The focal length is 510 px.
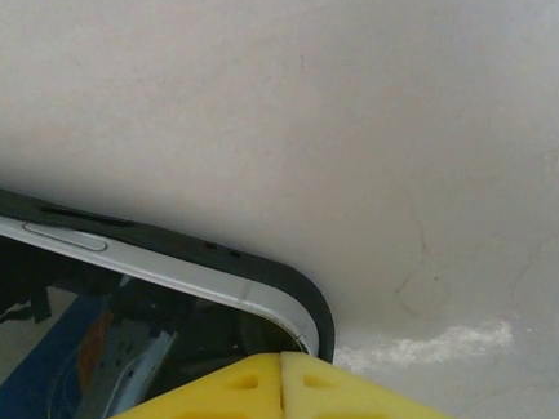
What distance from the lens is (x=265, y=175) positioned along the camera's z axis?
0.284 ft

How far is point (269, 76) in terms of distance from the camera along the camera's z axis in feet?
0.263

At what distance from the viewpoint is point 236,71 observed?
0.081 m

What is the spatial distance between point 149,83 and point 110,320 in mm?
47

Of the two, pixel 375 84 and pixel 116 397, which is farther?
pixel 116 397

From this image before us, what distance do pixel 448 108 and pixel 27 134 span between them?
0.246ft

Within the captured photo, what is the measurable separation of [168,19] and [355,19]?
0.030 meters

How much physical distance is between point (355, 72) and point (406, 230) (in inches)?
1.07

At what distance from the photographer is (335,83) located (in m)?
0.078

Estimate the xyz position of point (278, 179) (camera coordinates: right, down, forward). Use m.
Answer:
(0.000, -0.005, 0.086)

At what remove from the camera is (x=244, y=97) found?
0.270ft

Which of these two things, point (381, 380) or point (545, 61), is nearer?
point (545, 61)

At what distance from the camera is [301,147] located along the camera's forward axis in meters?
0.083

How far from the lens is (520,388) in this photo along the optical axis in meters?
0.091

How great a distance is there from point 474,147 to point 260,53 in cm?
3.6

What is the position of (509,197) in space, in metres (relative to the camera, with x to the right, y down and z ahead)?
(0.036, -0.002, 0.079)

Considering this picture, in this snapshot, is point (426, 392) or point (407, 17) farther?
point (426, 392)

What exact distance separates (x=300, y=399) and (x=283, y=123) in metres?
0.043

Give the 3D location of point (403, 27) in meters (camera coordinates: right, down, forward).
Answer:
(0.018, -0.027, 0.073)

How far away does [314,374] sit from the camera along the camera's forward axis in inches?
3.26

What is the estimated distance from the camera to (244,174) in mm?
87
